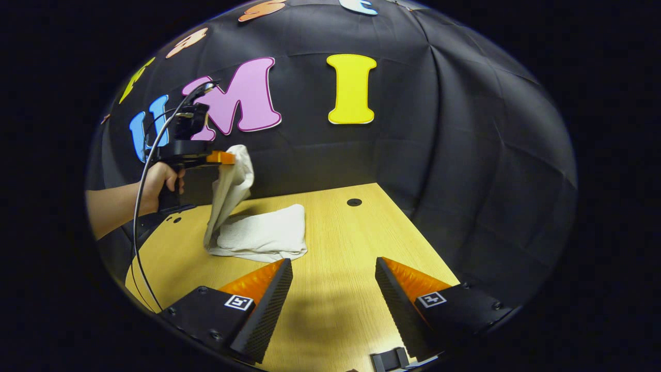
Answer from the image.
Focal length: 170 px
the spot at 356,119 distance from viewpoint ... 53.1 cm.
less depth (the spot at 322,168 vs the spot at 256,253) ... The spot at 256,253.
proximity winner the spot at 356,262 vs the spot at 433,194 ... The spot at 356,262.
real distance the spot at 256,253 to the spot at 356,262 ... 27.0 cm.
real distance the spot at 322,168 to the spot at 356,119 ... 25.1 cm.
